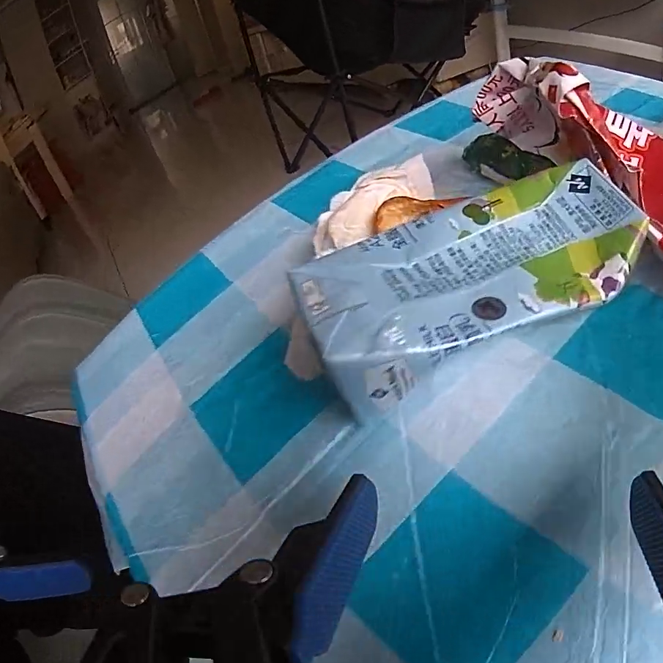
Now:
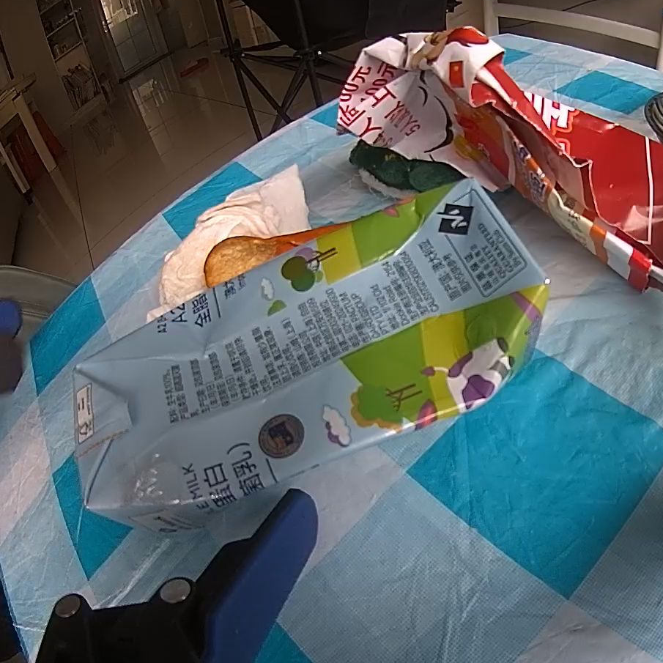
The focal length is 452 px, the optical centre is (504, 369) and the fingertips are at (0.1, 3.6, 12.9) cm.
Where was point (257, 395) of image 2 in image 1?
[462, 287]
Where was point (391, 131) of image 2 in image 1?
[511, 127]
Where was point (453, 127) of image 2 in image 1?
[559, 132]
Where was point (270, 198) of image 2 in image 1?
[411, 175]
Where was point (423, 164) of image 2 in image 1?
[532, 157]
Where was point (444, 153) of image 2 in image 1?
[549, 150]
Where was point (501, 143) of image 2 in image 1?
[586, 148]
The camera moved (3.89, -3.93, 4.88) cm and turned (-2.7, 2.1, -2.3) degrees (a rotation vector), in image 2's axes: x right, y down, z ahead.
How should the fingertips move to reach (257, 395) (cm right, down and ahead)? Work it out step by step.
In image 1: (462, 287)
Lens distortion: too large to triangulate
Estimated depth ≈ 9.1 cm
Right of the camera ≈ -5.5 cm
Down from the camera ≈ 0.6 cm
Offset = (right, down, depth) - fingertips = (-5.5, 0.6, 9.1) - (0.1, 3.6, 12.9) = (-5.6, -3.0, -3.8) cm
Would closing now pinch that exact spot? no
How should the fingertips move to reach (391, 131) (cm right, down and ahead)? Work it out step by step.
In image 1: (511, 127)
Lens distortion: too large to triangulate
Estimated depth ≈ 14.3 cm
Right of the camera ≈ -4.1 cm
Down from the camera ≈ -8.6 cm
Offset = (right, down, depth) - fingertips = (-4.1, -8.6, 14.3) - (0.1, 3.6, 12.9) = (-4.2, -12.2, 1.4) cm
Would closing now pinch that exact spot? no
